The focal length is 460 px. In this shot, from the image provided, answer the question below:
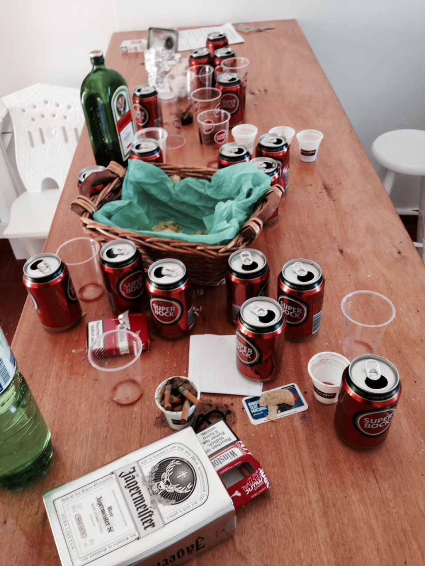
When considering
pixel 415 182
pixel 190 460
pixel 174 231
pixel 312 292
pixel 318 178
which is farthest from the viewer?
pixel 415 182

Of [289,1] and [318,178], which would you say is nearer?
[318,178]

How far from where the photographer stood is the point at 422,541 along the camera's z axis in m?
0.60

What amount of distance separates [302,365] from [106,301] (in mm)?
443

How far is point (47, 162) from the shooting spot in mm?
2260

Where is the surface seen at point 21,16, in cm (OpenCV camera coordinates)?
(-96, -134, 230)

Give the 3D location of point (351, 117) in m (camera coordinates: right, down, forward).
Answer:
(0.79, -0.94, 2.60)

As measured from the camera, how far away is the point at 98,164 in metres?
1.32

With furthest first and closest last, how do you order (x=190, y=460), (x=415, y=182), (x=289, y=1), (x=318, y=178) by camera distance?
(x=415, y=182)
(x=289, y=1)
(x=318, y=178)
(x=190, y=460)

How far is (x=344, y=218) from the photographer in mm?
1175

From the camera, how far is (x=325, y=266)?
3.39 ft

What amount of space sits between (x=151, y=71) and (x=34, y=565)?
5.51 ft

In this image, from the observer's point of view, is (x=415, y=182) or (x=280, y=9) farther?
(x=415, y=182)

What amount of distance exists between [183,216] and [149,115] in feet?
1.78

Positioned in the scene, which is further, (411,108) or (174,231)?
(411,108)

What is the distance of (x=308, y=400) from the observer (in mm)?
778

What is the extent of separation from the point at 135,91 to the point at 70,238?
2.07 ft

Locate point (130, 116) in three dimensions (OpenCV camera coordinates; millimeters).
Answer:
(-234, -475, 1304)

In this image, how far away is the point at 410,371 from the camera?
2.64ft

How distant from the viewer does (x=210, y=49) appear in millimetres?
1877

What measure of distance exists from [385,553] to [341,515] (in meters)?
0.07

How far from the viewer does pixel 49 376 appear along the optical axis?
847 mm

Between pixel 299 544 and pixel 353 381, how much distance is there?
0.75 feet
